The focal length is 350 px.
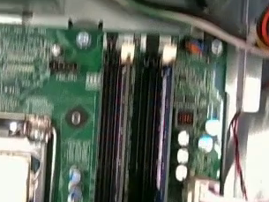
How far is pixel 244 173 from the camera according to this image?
0.213m

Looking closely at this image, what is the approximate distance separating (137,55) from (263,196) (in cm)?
11.4

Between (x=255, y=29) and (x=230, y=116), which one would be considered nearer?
(x=255, y=29)

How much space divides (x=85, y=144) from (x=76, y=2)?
83 mm

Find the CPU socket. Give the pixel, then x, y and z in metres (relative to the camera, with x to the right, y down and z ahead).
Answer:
(5,176), at (-0.070, 0.041, 0.181)

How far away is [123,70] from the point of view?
0.188 metres

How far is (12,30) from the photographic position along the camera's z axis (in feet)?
0.624

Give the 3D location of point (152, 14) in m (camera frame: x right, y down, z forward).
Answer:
(0.010, -0.047, 0.194)

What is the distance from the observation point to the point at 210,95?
19.8 centimetres

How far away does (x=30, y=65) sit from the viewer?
0.190m

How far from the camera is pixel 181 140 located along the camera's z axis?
184mm

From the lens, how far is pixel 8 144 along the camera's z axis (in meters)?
0.183

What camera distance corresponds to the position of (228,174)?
8.16 inches

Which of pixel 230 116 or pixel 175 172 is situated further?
pixel 230 116

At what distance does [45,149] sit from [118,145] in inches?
1.56

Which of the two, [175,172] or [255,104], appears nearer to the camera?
[175,172]

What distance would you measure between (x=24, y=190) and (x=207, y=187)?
0.095 metres

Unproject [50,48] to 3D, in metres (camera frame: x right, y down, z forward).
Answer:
(-0.047, -0.029, 0.191)
